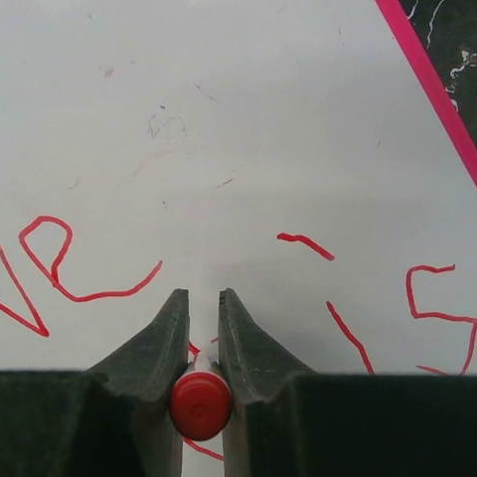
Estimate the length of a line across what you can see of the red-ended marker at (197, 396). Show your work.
Physical size ≈ 1.4 cm
Edges: (187, 370), (213, 437)
Size in pixels = √((213 - 187)² + (437 - 370)²) = 72 px
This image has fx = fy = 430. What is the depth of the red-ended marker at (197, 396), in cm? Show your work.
Depth = focal length · physical size / size in pixels = 430 · 1.4 / 72 = 8.4 cm
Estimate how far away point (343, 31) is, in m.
0.13
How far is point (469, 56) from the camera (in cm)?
26.8
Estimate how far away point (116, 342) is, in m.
0.19
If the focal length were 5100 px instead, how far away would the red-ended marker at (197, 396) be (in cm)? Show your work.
Depth = focal length · physical size / size in pixels = 5100 · 1.4 / 72 = 99.2 cm
